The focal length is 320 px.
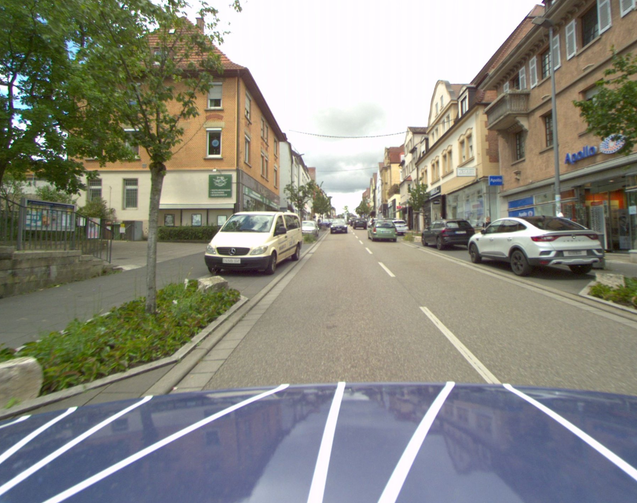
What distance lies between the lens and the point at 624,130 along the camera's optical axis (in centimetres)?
519

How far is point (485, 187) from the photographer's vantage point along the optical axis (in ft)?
64.6

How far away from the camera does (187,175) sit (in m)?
20.9

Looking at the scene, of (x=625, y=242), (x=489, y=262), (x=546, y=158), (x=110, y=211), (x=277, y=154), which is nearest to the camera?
(x=489, y=262)

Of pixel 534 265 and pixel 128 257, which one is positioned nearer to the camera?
pixel 534 265

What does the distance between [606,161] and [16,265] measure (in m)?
16.5

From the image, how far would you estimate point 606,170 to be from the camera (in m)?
9.88

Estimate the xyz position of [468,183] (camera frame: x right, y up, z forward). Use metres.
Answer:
(10.84, 4.85, 21.98)

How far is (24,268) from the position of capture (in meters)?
7.09

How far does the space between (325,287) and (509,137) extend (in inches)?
578

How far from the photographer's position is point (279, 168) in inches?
1317

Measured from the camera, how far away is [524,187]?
14909mm

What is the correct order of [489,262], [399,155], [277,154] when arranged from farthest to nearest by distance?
[399,155] → [277,154] → [489,262]

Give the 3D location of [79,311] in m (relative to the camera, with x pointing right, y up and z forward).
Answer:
(-4.33, -1.06, 6.37)

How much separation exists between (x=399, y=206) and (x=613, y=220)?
32.9m

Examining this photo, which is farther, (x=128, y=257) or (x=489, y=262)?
(x=128, y=257)

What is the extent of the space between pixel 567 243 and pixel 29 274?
11801 millimetres

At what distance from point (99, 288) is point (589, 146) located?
16043 mm

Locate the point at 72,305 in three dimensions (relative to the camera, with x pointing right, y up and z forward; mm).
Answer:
(-4732, -1014, 6766)

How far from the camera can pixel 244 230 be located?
11.0 metres

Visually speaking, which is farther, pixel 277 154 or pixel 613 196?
pixel 277 154

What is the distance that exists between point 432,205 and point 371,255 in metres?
19.3

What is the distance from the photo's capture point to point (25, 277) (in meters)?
7.12
